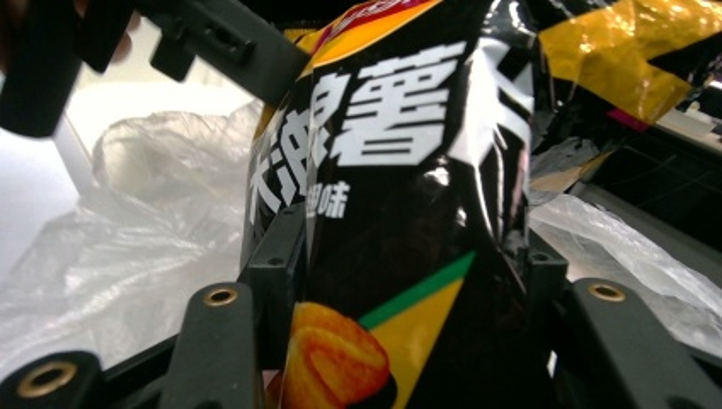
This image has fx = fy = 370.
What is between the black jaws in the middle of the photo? A shiny, mostly black packet with white lettering is between the jaws.
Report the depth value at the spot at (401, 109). 7.5cm
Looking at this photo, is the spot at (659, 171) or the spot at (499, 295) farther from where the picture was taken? the spot at (659, 171)
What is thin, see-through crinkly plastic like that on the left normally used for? It is normally used for wrapping, lining or carrying things.
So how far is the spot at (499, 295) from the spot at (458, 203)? 1.7cm
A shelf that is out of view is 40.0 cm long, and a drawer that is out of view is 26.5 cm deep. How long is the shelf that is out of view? The shelf is 40.0 cm long.
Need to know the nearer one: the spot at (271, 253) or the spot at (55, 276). the spot at (271, 253)
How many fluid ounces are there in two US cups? 16 fluid ounces
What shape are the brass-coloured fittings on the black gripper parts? They are round, like small rings.
